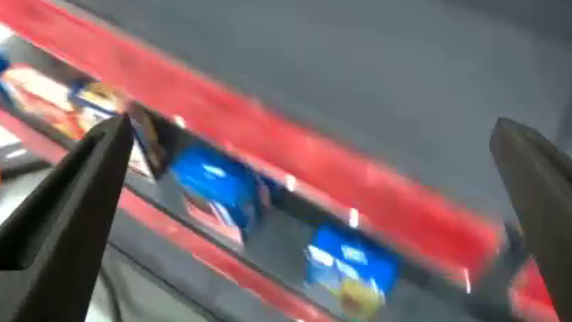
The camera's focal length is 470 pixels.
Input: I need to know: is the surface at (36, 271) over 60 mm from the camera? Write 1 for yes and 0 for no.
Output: 1
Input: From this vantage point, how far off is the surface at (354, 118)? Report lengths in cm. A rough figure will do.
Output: Roughly 28 cm from the viewpoint.
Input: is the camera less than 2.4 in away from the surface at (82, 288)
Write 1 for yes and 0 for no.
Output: 0
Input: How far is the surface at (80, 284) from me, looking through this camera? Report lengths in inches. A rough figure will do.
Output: It's about 4 in away.
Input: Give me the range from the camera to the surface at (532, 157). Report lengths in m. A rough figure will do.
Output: Approximately 0.11 m.
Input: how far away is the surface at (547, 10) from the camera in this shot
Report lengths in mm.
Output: Roughly 323 mm.
